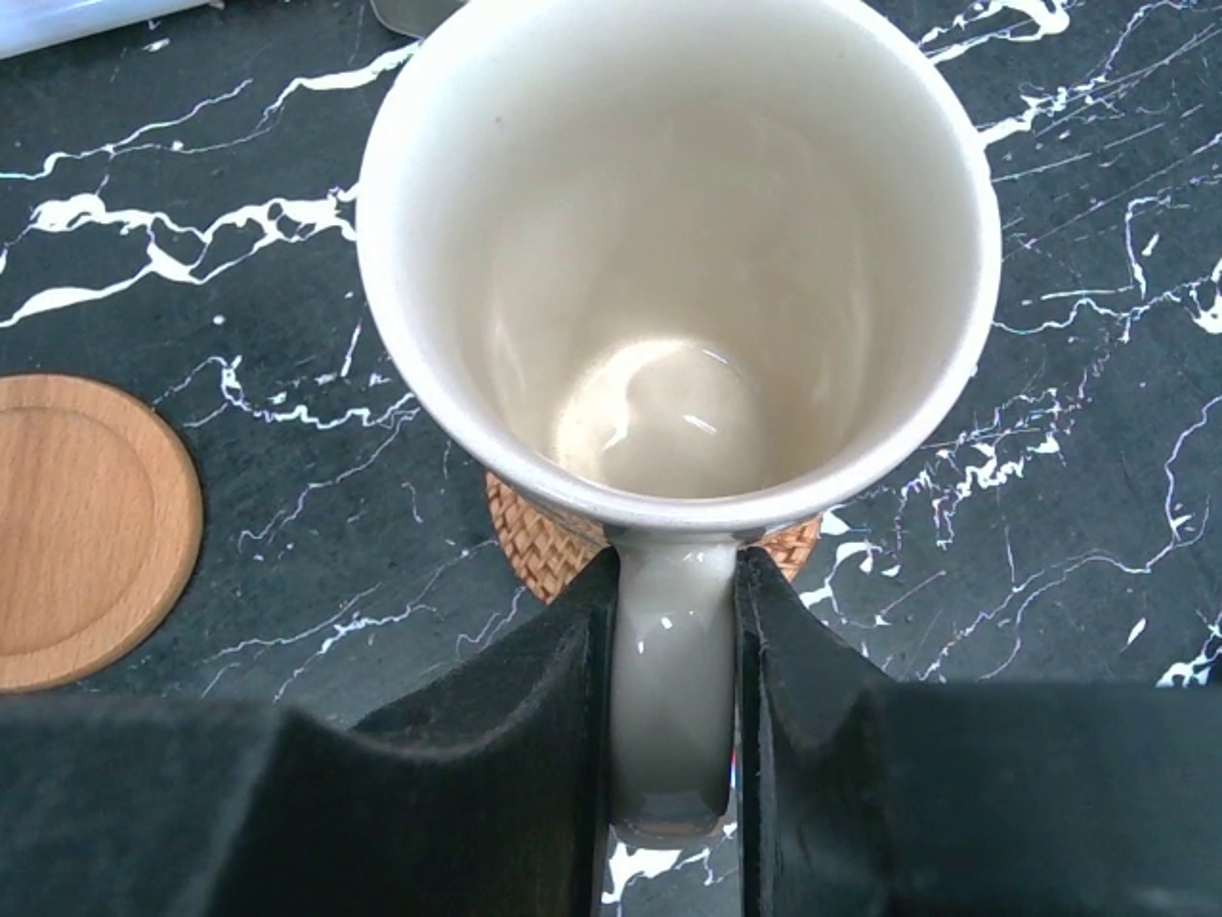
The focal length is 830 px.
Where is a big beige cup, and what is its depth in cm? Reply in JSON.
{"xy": [676, 224], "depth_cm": 16.2}
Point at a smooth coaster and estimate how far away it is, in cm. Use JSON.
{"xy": [54, 476], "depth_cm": 23.3}
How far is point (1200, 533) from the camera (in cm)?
28.2
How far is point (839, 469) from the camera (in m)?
0.108
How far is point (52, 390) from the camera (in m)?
0.236
